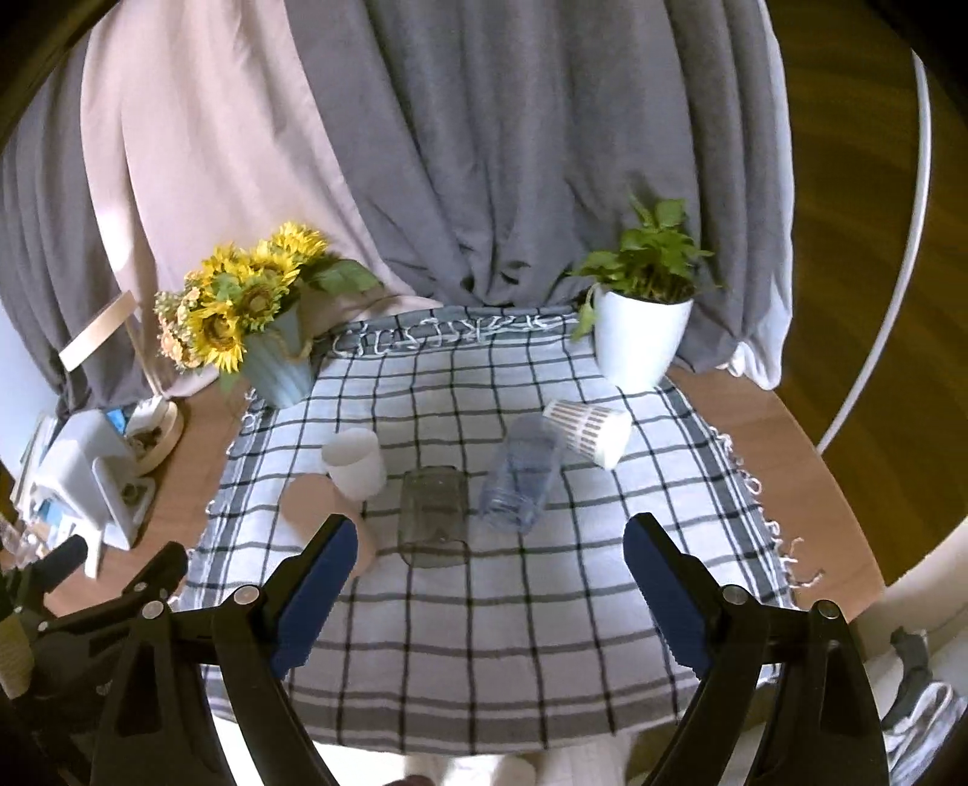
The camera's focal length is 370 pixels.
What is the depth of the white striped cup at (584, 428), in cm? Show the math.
Physical span ≈ 5.7 cm
Endpoints: (577, 452), (593, 404)
Apparent span = sqrt((593 - 577)^2 + (452 - 404)^2) = 51 px
Depth = focal length * physical span / apparent span = 370 * 5.7 / 51 = 41.4 cm
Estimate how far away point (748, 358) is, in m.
0.521
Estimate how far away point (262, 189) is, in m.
0.417
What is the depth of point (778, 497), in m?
0.364
